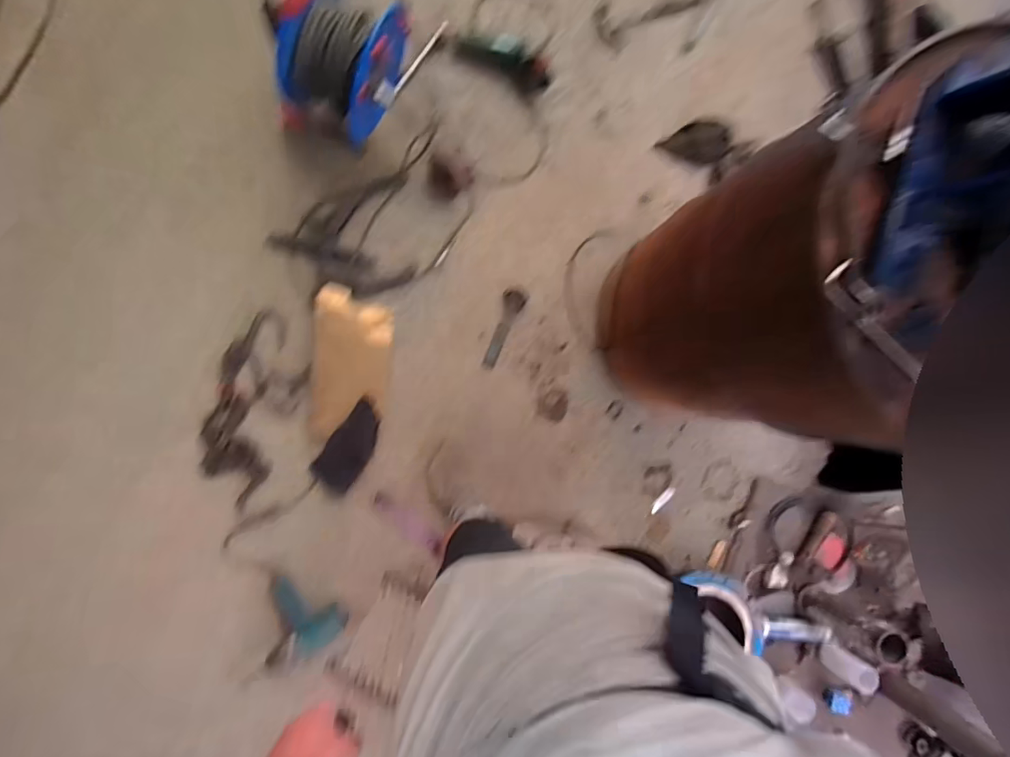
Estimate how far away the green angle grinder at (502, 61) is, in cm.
138.8
